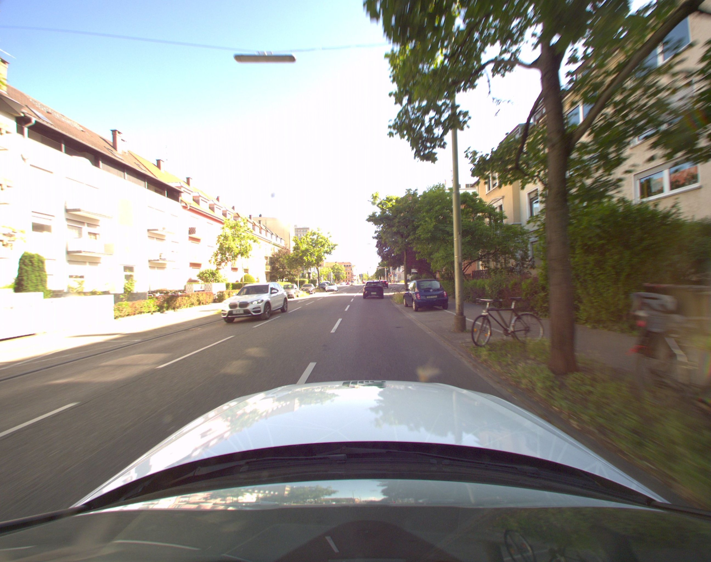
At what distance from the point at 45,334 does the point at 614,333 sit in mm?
17946

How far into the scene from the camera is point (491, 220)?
18.1m

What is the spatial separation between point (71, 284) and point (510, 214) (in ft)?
107

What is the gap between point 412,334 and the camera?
7498mm

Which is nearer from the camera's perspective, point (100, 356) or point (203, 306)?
point (100, 356)

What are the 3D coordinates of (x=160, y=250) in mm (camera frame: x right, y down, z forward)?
(-19458, -2745, 25829)

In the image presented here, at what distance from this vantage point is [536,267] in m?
8.58

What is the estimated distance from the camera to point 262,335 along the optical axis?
7.74 metres

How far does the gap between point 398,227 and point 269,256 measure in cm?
4096

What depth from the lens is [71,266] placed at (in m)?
17.9

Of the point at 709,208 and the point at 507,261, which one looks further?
the point at 507,261

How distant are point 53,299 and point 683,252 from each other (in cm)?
2259

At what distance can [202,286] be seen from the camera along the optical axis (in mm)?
25167

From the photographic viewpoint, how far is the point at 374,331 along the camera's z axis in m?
8.14

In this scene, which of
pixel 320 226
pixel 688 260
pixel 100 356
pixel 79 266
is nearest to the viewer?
pixel 100 356

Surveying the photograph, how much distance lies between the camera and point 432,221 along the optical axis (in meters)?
16.0

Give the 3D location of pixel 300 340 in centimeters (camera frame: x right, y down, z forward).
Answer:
(-155, 156, 690)

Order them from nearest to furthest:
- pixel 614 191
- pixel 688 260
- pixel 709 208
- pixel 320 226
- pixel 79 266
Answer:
pixel 614 191
pixel 688 260
pixel 709 208
pixel 79 266
pixel 320 226

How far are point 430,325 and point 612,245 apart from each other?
197 inches

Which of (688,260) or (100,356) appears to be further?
(688,260)

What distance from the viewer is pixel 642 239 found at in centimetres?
656

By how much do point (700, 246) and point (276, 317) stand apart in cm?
1522

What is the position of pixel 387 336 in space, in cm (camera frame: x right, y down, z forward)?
(74, 155, 735)
